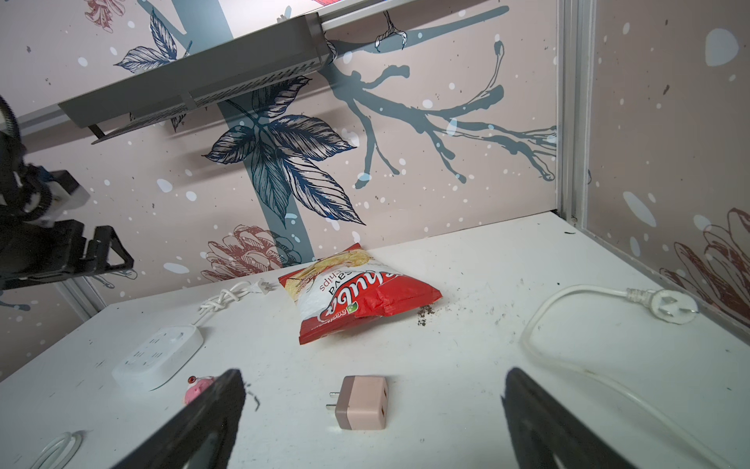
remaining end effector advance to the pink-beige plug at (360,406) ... 9.2 cm
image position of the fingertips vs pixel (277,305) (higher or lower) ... Lower
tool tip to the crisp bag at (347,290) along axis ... 23.1 cm
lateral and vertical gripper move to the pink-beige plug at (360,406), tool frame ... 1.0 cm left, 16.6 cm down
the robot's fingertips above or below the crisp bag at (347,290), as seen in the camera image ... Below
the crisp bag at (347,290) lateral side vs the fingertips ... Left
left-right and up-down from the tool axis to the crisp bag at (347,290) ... 3.3 cm left, 14.8 cm down
